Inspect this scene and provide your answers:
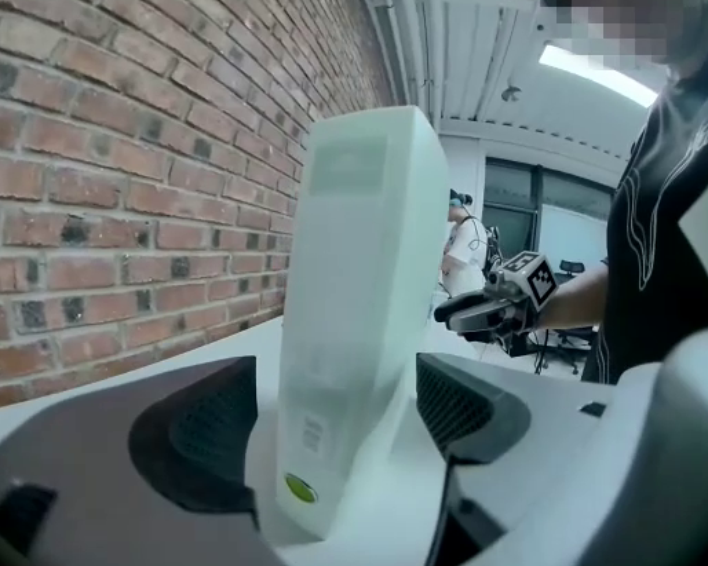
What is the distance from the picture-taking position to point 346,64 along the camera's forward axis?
651 millimetres

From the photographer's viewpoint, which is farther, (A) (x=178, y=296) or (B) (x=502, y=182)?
(B) (x=502, y=182)

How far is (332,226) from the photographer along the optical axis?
0.227ft

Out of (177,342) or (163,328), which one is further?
(177,342)

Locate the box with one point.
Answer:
(350,316)

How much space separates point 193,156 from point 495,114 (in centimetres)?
326.2

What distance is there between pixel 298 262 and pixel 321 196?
0.085 ft

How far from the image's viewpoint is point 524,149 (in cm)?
203.6

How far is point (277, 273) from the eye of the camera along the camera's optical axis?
634 millimetres

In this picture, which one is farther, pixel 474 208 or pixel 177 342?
pixel 474 208

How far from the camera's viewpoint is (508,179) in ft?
8.078

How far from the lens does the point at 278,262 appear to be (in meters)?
0.629

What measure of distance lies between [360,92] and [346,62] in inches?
9.35

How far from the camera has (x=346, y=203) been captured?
0.219 ft

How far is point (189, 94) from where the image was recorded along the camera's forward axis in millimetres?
217

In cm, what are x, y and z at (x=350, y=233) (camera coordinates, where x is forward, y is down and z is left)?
(6.8, -1.7, 0.1)

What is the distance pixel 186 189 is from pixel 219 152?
0.110m

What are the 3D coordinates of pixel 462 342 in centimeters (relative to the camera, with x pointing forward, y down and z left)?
(67.6, 21.1, -37.2)
